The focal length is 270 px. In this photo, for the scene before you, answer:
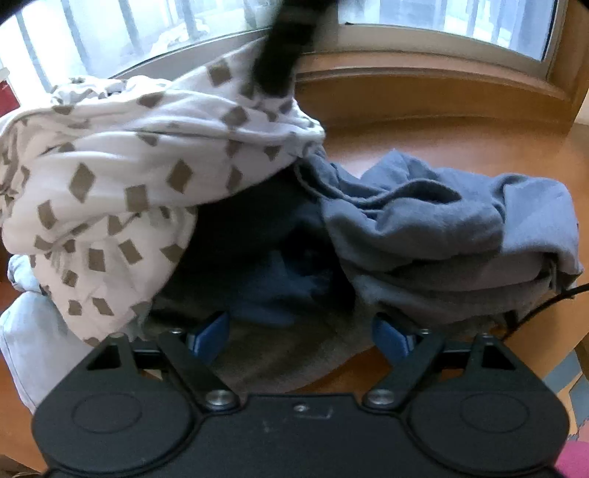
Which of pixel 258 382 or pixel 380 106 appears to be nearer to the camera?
pixel 258 382

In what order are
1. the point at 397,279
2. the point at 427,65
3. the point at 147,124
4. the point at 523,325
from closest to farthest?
the point at 147,124 → the point at 397,279 → the point at 523,325 → the point at 427,65

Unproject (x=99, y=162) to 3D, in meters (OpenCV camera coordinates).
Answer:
(-0.082, -0.036, 0.087)

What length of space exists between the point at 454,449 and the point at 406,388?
24mm

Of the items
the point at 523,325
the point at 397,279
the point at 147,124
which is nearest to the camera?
the point at 147,124

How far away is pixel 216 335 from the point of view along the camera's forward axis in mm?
115

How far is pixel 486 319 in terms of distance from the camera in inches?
7.71

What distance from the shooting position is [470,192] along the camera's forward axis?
0.805 feet

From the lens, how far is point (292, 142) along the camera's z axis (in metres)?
0.16

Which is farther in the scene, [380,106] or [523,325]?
[380,106]

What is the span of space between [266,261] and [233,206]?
4.3 centimetres

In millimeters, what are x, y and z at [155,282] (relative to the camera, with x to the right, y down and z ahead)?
(-86, 20, 148)

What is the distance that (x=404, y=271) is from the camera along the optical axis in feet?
0.47

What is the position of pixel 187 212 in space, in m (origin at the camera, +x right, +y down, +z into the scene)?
(-0.064, -0.021, 0.148)

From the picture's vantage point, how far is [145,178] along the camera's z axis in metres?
0.10

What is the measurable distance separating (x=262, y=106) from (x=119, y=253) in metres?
0.12

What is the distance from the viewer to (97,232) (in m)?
0.13

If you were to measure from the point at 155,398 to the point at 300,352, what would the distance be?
142mm

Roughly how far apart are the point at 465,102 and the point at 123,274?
1.820 feet

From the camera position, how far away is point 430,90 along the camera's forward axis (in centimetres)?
35.6

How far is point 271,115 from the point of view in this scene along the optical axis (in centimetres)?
14.9

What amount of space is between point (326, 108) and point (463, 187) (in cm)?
22.1

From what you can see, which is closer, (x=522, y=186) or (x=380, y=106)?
(x=522, y=186)
